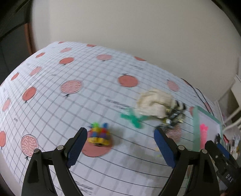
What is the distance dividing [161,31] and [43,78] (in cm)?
56.9

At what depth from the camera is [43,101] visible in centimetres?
20.1

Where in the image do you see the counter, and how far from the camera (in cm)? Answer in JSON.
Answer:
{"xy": [75, 105], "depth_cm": 21.8}

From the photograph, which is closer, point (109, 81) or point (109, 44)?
point (109, 81)

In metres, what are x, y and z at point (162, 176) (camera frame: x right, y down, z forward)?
(0.097, 0.168, 0.149)

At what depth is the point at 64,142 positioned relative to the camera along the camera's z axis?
0.532ft

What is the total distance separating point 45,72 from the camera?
0.270 m

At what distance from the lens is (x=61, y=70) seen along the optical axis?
0.288 meters

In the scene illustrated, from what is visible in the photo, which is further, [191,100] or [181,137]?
[191,100]

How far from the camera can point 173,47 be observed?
0.364 metres

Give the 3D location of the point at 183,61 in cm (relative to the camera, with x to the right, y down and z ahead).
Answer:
(35.3, -23.8, 39.3)

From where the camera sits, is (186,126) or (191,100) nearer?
(186,126)

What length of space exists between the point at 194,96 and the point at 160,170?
38.7 centimetres

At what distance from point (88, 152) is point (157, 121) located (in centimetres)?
18.8

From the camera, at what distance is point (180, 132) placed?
0.224 meters

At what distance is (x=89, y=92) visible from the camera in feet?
0.824

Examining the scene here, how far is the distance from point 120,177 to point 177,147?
145mm

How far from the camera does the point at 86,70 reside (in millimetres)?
306
